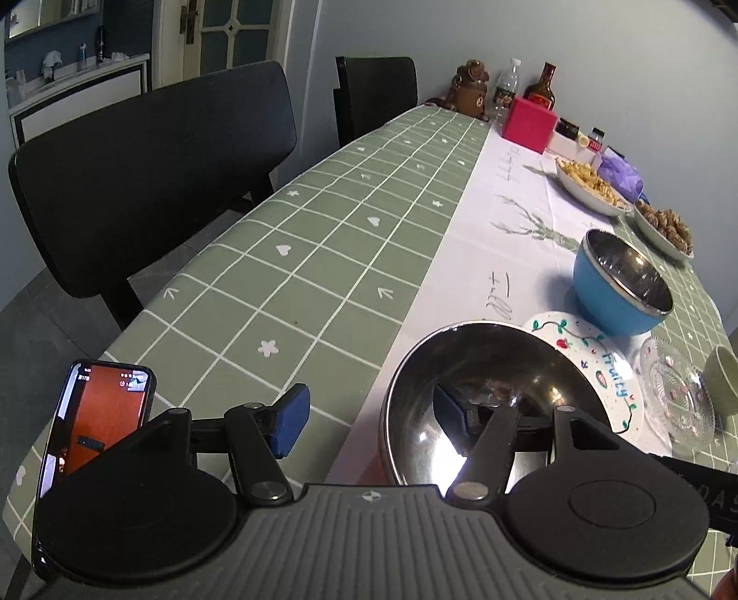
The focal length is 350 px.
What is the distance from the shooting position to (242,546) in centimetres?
4.4

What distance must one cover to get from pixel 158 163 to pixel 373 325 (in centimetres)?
29.3

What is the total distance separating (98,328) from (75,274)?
0.962 m

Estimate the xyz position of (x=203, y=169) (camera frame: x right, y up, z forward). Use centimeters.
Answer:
(-20.2, 17.0, 36.0)

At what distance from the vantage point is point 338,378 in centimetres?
21.9

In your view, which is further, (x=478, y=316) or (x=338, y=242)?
(x=338, y=242)

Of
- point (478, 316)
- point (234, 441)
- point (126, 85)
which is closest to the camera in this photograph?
point (234, 441)

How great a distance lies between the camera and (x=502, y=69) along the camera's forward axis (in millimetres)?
797

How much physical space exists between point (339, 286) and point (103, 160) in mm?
267

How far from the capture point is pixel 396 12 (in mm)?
780

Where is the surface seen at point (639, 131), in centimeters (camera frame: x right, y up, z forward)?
(85.3, 56.1, 72.5)

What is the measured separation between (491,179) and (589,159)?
553 mm

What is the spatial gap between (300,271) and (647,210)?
728mm

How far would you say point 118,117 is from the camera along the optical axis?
23.8 cm

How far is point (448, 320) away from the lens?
27.4 cm

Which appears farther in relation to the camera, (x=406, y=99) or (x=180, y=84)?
(x=406, y=99)

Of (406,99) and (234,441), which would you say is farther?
(406,99)

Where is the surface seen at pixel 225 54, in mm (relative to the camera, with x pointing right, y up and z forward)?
(-660, 1158, 1151)

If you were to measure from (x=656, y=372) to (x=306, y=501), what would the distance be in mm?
398

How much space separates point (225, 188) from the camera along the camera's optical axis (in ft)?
1.318

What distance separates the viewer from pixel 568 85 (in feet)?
2.444

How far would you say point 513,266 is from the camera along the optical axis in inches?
13.63

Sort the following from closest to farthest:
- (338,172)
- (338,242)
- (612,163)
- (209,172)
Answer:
(338,242)
(209,172)
(338,172)
(612,163)
